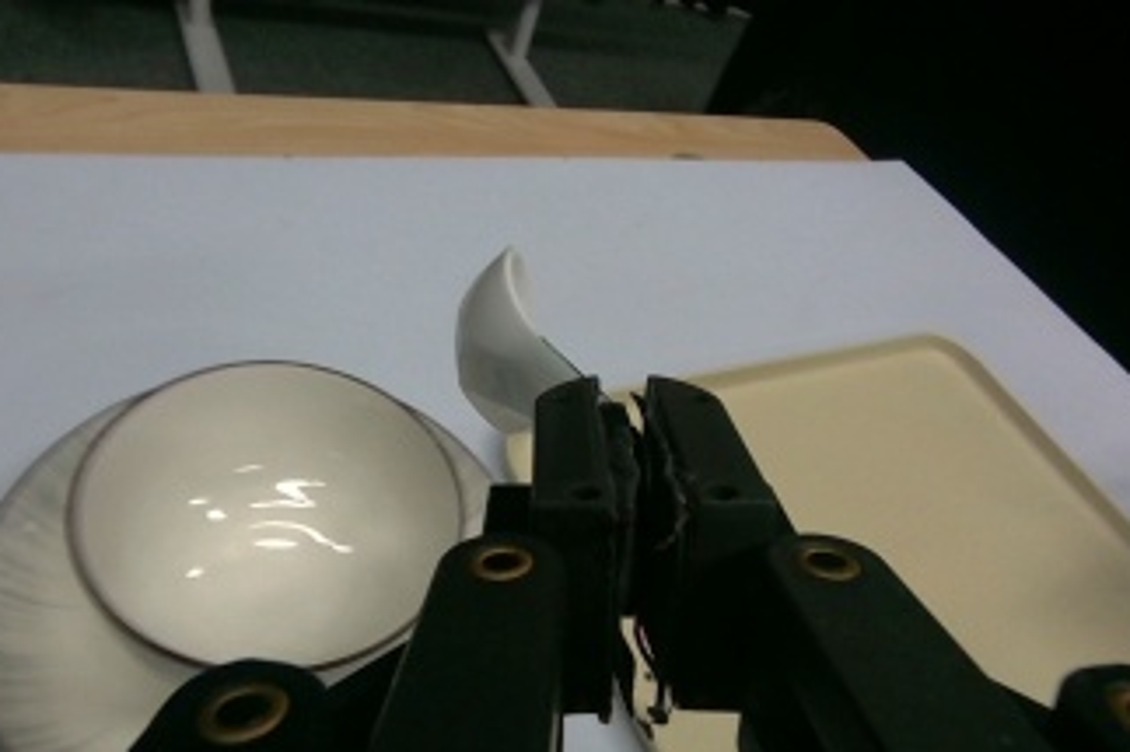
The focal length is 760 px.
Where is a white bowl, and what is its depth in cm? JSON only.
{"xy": [260, 508], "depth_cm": 27.2}
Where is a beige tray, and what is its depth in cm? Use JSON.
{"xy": [925, 508], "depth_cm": 43.5}
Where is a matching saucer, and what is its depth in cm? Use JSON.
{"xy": [15, 634], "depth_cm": 23.7}
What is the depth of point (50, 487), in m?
0.26
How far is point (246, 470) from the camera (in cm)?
26.5
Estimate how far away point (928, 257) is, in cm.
64.0
